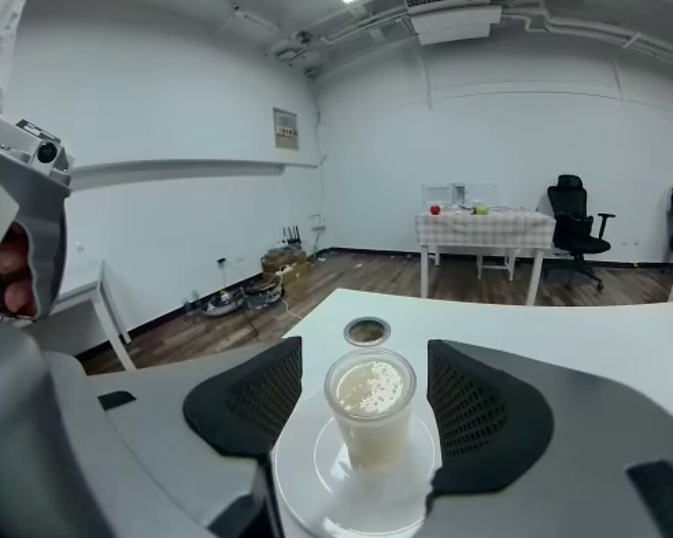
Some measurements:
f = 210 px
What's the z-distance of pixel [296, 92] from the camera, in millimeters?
~2257mm
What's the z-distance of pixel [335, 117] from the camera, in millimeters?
~2525mm
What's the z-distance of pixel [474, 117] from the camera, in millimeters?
~1648mm
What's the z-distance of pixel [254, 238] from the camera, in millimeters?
~2380mm
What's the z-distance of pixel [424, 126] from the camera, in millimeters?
~1994mm
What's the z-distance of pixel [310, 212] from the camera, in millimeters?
~3023mm
